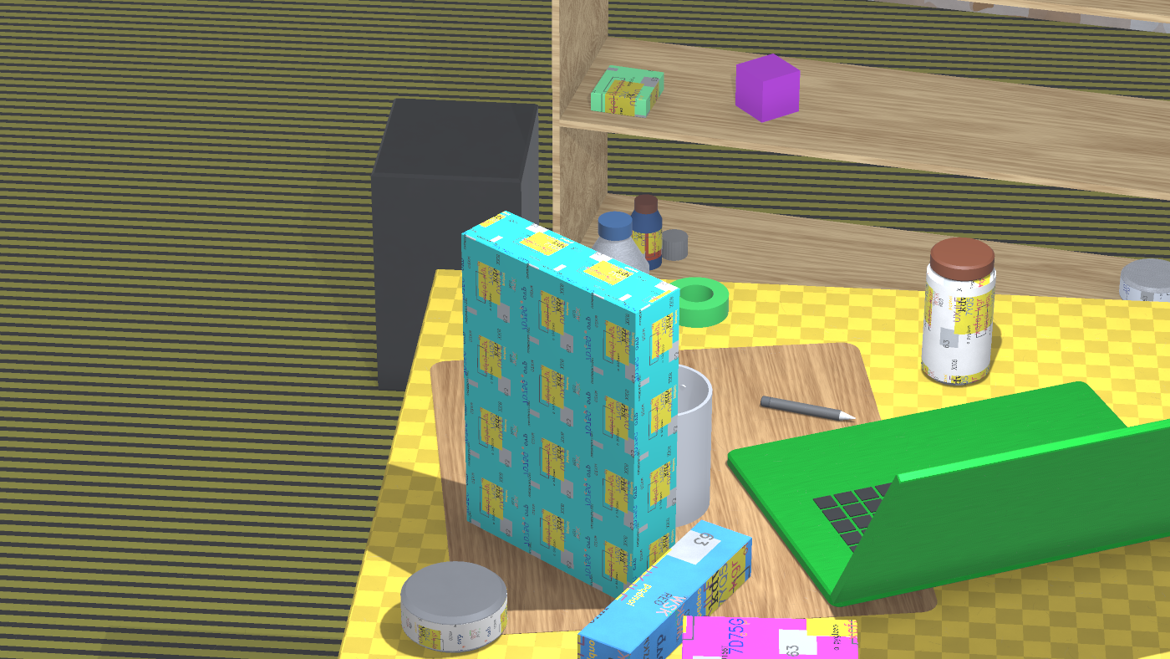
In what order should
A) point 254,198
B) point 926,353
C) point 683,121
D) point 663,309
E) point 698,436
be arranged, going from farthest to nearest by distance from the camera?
point 254,198 → point 683,121 → point 926,353 → point 698,436 → point 663,309

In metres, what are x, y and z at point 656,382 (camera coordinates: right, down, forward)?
(0.056, 0.042, 2.710)

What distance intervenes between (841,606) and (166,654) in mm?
1572

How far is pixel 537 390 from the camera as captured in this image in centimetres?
277.4

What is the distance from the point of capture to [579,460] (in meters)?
2.771

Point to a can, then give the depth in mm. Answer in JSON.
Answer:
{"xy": [454, 606], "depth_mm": 2738}

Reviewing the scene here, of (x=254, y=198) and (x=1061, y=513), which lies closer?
(x=1061, y=513)

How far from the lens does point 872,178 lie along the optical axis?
5234mm

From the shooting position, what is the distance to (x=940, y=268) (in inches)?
119.62

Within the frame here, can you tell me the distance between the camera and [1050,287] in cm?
446.5

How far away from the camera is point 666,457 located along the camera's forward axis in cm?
275.7

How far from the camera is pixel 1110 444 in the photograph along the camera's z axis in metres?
2.670

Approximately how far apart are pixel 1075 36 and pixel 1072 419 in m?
2.719

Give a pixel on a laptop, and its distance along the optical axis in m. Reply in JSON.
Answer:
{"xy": [962, 498], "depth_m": 2.674}

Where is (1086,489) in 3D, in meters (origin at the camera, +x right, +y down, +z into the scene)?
(0.397, 0.127, 2.739)

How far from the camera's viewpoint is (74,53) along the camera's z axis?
5.597 m

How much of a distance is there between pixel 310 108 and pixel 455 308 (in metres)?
2.268

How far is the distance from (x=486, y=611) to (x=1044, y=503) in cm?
44.9

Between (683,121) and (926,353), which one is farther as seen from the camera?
(683,121)
